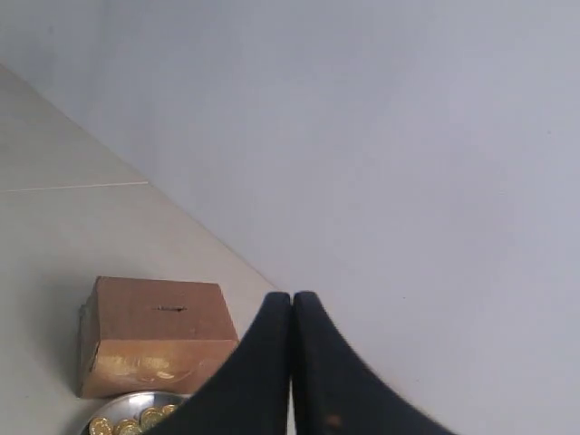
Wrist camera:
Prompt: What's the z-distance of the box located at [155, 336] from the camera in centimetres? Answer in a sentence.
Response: It's 60.2 centimetres away.

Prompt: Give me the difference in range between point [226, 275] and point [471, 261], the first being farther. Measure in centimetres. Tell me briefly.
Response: Roughly 24.5 centimetres farther from the camera.

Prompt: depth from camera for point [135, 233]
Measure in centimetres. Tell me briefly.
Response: Close to 99.4 centimetres.

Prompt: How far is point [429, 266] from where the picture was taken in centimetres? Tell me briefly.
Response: 78.3 centimetres from the camera.

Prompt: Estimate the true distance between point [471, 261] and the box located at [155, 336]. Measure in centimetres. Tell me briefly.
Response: Close to 50.4 centimetres.

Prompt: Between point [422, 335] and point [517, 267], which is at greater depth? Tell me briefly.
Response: Looks like point [422, 335].

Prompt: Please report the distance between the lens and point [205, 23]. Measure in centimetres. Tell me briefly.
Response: Approximately 102.9 centimetres.

